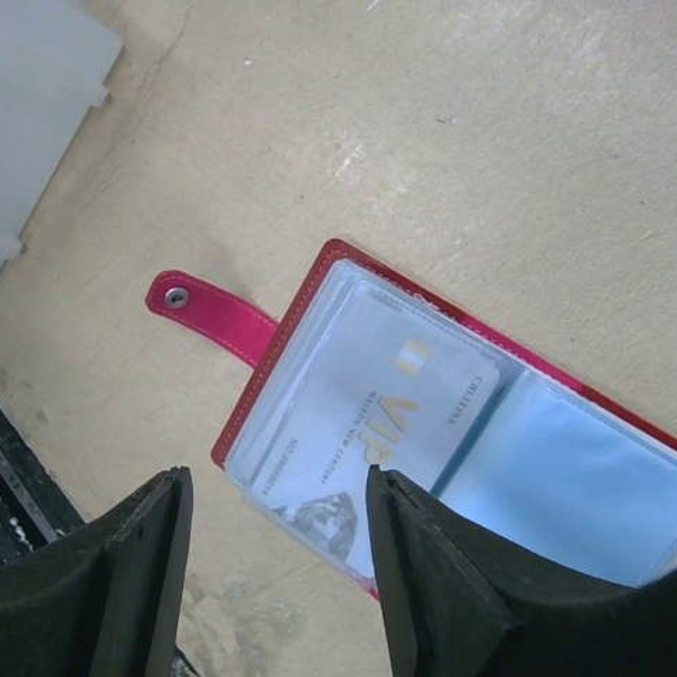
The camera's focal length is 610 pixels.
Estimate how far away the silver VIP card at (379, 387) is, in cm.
21.8
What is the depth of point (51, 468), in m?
0.31
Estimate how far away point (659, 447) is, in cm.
17.7
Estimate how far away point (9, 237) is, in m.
0.31
